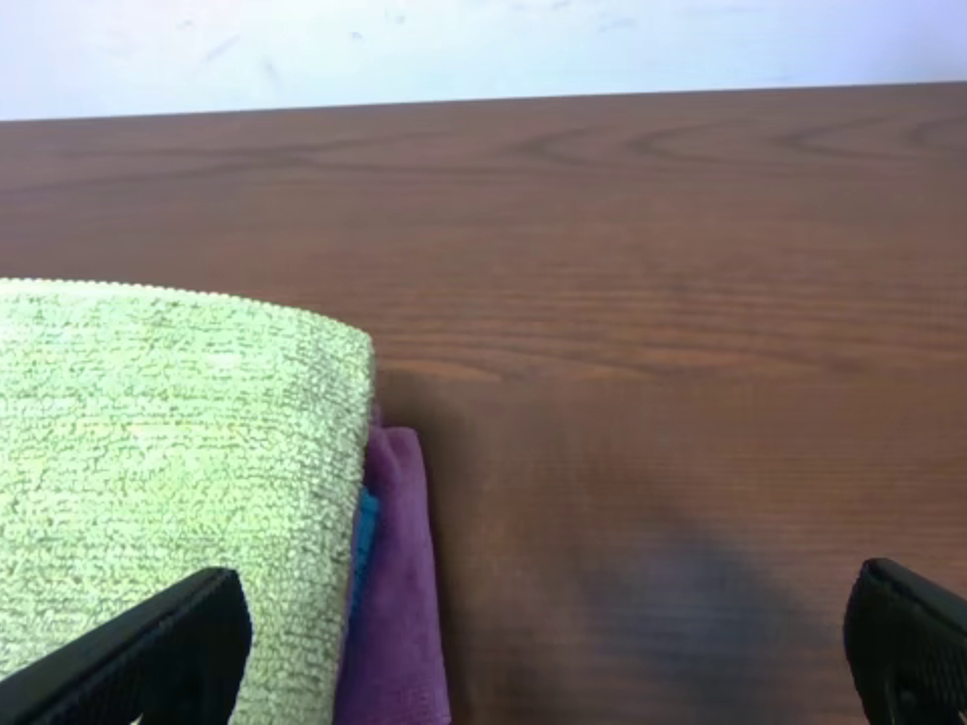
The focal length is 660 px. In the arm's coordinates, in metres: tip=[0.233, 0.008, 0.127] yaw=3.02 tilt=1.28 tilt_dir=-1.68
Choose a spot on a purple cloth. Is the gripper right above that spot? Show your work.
Purple cloth: pixel (393, 693)
Going straight down, the gripper lands: below the image
Offset right in the image ~ -0.047 m
Offset up in the image ~ 0.030 m
Image right, in the arm's axes = (cos(yaw), sin(yaw)) = (cos(3.02), sin(3.02)) = (-0.993, 0.121)
Image up, in the arm's axes = (-sin(yaw), cos(yaw)) = (-0.121, -0.993)
Move = offset right * image right + offset up * image up = -0.047 * (-0.993, 0.121) + 0.030 * (-0.121, -0.993) = (0.043, -0.035) m
New position = tip + move = (0.233, 0.008) + (0.043, -0.035) = (0.276, -0.027) m
Length of the move = sqrt(0.043**2 + (-0.035)**2) = 0.055 m
Lined up (within 0.02 m)? 0.055 >= 0.02, so no
